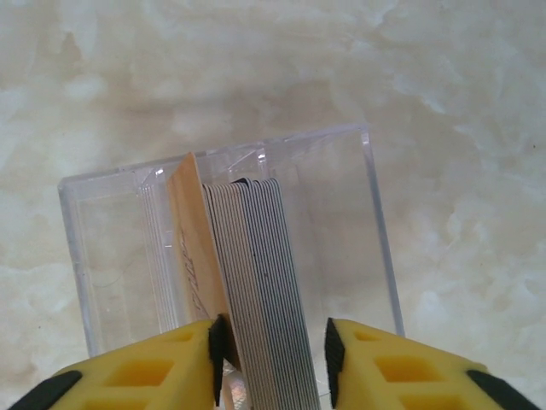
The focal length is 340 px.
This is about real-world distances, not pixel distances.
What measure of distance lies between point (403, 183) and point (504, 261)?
7.3 cm

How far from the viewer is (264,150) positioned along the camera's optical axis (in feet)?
0.544

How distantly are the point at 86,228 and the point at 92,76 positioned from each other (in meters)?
0.071

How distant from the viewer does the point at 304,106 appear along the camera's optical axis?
0.170 meters

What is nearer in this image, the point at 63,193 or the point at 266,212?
the point at 266,212

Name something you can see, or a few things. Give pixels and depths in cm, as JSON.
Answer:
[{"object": "cards", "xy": [260, 273], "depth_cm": 9.1}]

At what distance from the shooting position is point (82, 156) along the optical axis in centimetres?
15.3

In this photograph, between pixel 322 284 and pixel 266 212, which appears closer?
pixel 266 212

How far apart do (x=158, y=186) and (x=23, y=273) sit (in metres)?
0.070

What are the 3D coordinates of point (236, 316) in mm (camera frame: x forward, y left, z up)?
(89, 10, -28)

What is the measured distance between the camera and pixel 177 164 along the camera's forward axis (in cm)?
15.9

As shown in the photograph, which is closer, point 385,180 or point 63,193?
point 63,193

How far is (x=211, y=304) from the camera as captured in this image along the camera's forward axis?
104mm

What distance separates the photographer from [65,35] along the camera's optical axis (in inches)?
6.07

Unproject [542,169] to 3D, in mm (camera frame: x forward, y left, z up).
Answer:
(189, -154, 22)

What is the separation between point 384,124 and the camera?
17.6 centimetres

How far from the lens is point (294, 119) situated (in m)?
0.169

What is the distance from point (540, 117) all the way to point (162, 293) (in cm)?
22.7
